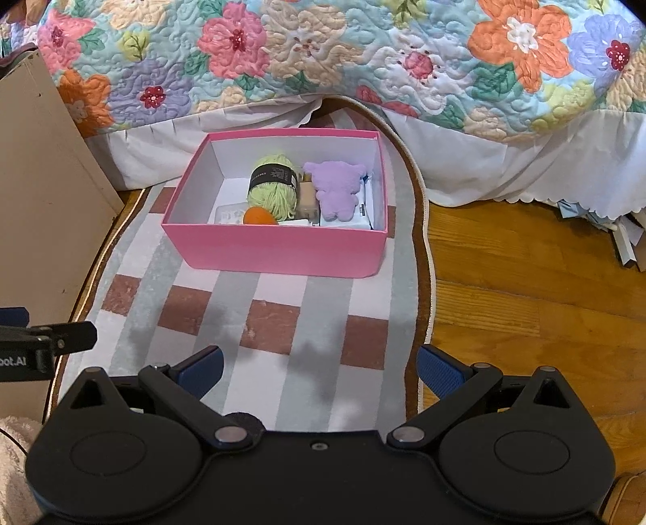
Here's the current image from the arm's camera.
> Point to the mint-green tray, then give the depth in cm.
I can't spot any mint-green tray.
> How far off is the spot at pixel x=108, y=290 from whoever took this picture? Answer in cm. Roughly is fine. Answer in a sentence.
The camera is 42 cm from the spot at pixel x=108, y=290.
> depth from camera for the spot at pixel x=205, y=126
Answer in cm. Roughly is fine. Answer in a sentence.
Its depth is about 49 cm.
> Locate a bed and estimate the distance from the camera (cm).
x=363, y=60, 32 cm
